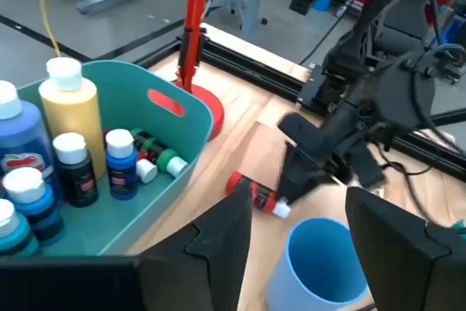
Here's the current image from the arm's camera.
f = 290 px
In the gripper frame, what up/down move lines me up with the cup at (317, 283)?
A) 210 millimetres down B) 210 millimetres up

A

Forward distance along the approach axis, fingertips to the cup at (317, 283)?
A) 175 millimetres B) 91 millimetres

A

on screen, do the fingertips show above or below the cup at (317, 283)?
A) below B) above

B

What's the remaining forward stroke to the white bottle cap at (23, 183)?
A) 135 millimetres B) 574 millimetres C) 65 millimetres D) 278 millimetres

A

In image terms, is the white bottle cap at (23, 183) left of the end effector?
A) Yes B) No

A

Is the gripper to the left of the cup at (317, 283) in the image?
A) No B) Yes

B

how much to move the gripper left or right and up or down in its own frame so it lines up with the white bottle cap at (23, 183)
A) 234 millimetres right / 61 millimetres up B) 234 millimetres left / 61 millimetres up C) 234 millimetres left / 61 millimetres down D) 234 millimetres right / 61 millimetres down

C

